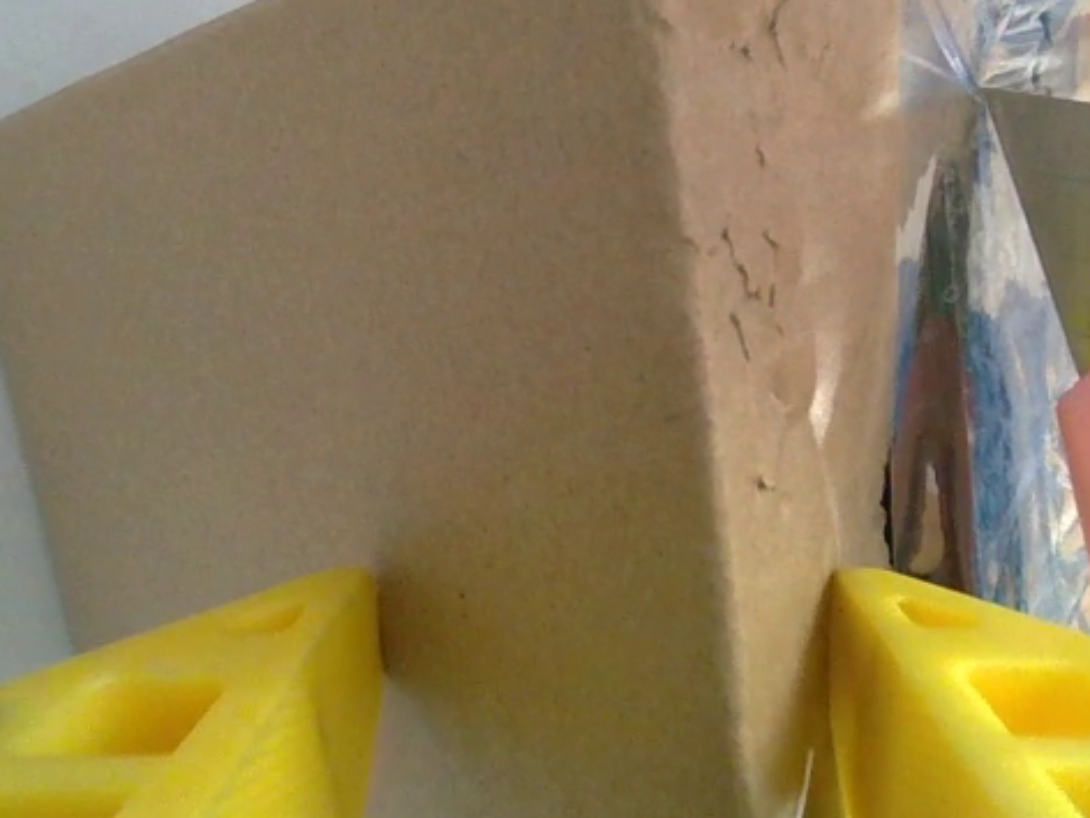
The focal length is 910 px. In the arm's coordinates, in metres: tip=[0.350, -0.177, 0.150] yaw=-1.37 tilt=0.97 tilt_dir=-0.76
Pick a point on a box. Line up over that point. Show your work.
Box: pixel (541, 326)
Spot straight below the gripper: (600, 616)
Error right in the image: about -0.020 m
Error up in the image: about 0.031 m
Image right, in the arm's axes = (cos(yaw), sin(yaw)) = (cos(-1.37), sin(-1.37)) = (0.199, -0.980)
Image up, in the arm's axes = (-sin(yaw), cos(yaw)) = (0.980, 0.199)
Move = error right * image right + error up * image up = -0.020 * (0.199, -0.980) + 0.031 * (0.980, 0.199) = (0.026, 0.026) m
Target = tip + move = (0.350, -0.177) + (0.026, 0.026) = (0.376, -0.151) m
Distance to move = sqrt(0.026^2 + 0.026^2) = 0.037 m
Lined up to begin with (within 0.02 m)? 0.037 >= 0.02, so no
